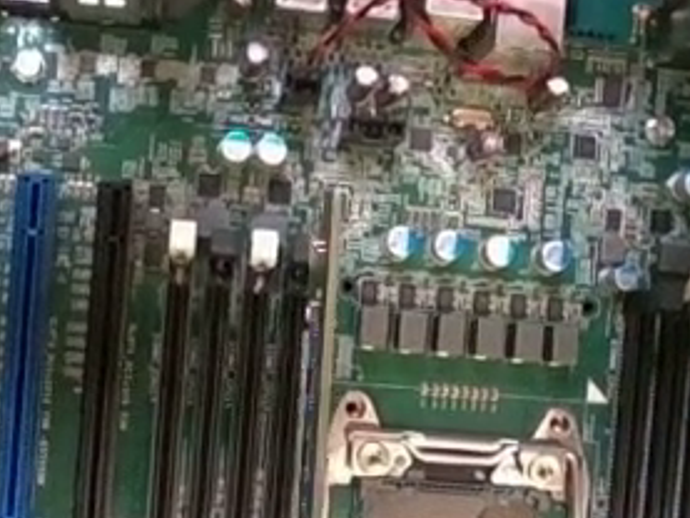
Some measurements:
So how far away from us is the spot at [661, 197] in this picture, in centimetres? 28.3
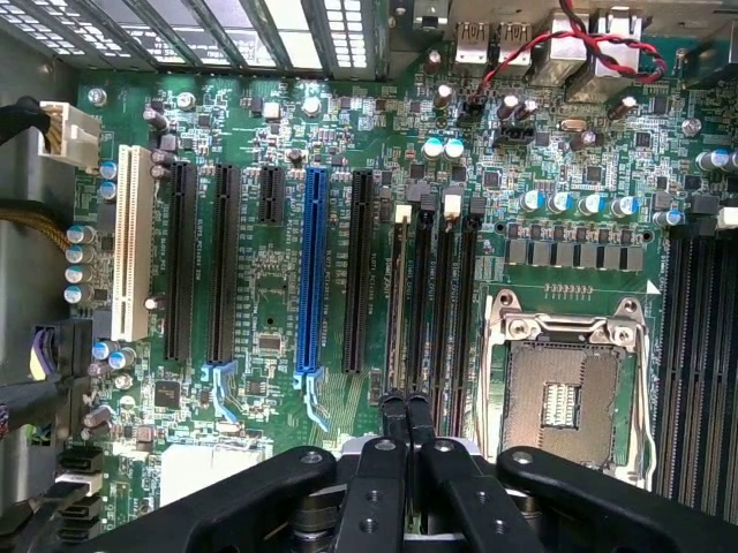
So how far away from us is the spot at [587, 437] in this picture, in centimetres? 20.4
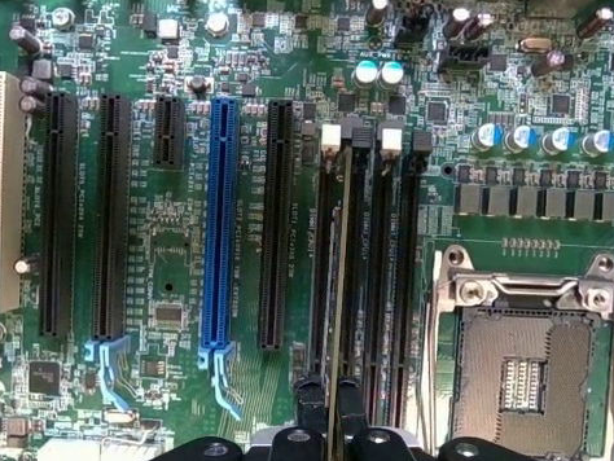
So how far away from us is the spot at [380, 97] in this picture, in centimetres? 19.2
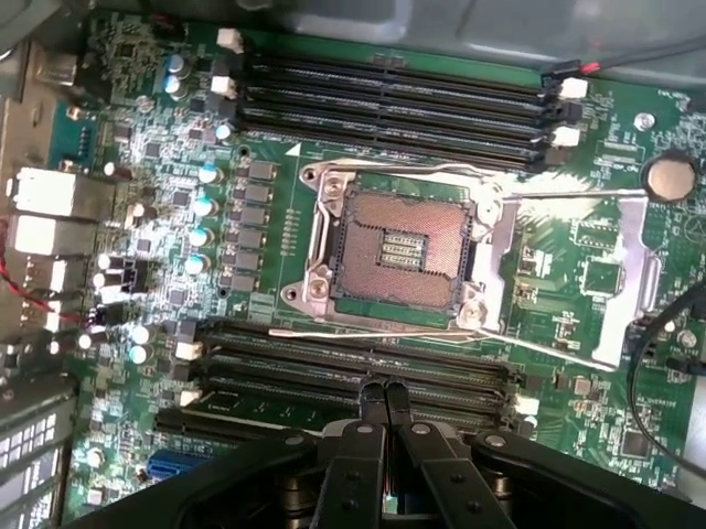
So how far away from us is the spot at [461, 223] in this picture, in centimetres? 19.5
